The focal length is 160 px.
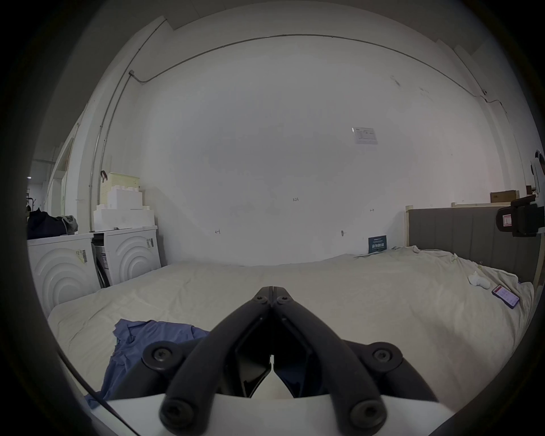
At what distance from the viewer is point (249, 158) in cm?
121.5

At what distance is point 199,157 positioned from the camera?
1264 mm

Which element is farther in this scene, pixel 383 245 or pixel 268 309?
pixel 383 245

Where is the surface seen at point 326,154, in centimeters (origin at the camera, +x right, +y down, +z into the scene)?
(42.1, -50.0, 115.0)

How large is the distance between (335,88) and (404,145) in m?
0.839

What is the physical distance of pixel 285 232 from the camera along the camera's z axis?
46.97 inches

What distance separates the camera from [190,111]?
1.272 metres

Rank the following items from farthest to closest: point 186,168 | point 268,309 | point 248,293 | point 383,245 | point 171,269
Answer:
point 186,168, point 383,245, point 171,269, point 248,293, point 268,309

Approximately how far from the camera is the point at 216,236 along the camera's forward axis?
125.7cm

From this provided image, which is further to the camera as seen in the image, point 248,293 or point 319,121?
point 319,121

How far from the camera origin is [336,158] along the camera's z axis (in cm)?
114.3

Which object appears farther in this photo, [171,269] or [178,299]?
[171,269]

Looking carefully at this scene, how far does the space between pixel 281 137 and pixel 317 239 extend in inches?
33.38

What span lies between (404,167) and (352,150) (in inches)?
20.88

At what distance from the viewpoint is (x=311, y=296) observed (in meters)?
0.595

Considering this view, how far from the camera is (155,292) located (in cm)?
61.9

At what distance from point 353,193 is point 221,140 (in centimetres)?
117.0

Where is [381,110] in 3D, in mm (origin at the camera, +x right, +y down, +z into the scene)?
(1033, -1030, 1067)

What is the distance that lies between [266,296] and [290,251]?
1120 millimetres

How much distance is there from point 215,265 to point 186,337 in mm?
830

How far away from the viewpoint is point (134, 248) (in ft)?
3.032

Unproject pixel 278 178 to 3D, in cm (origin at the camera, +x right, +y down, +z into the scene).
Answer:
(4.1, -30.6, 119.4)

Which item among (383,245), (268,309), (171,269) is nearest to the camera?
(268,309)
